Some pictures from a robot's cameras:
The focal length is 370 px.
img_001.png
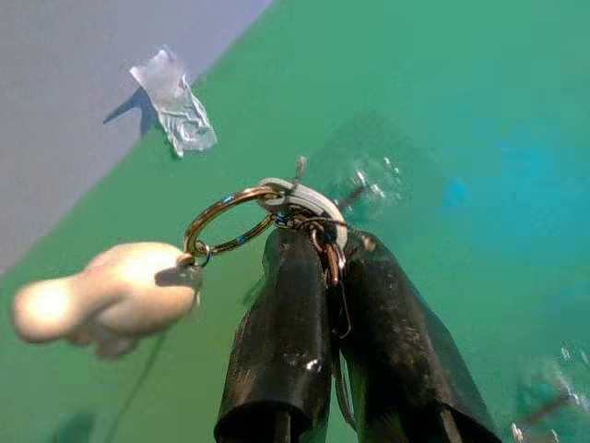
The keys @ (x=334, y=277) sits 8.1 cm from the camera.
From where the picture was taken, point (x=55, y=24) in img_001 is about 27.1 cm away.
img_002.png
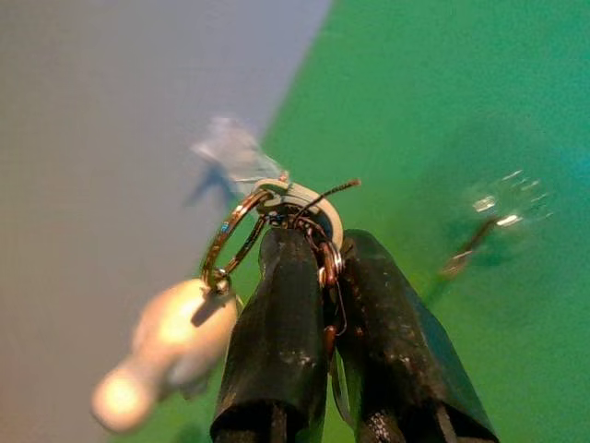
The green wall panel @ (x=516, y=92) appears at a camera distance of 11.9 cm.
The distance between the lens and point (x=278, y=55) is 17.7 cm.
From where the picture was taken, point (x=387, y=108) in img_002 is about 14.4 cm away.
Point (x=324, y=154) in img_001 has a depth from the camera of 19.8 cm.
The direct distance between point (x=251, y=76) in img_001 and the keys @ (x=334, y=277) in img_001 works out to 17.1 cm.
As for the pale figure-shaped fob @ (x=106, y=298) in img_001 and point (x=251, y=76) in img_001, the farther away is point (x=251, y=76) in img_001.
